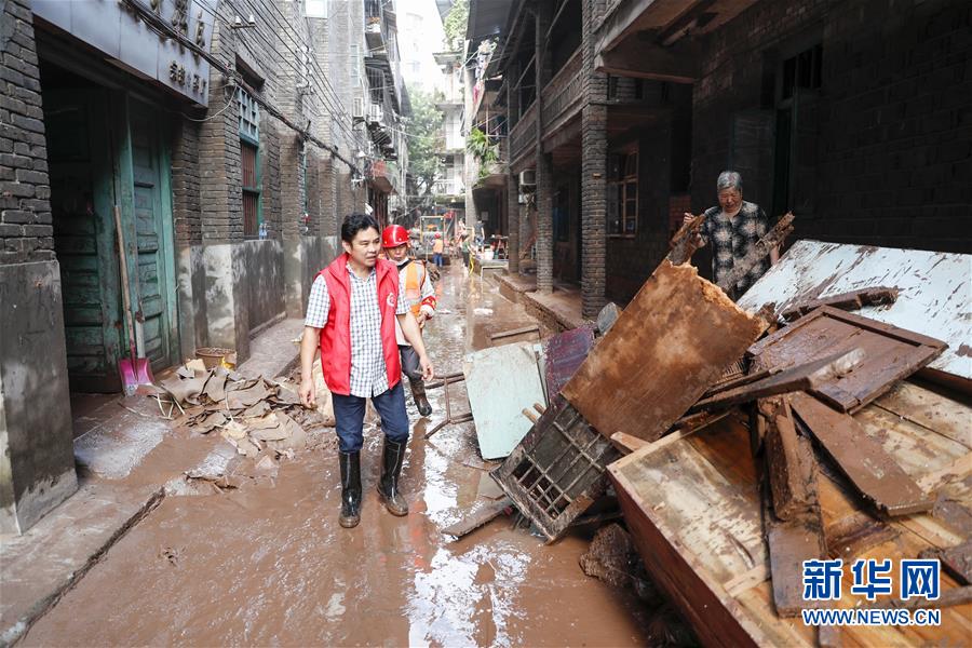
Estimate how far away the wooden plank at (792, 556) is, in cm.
205.9
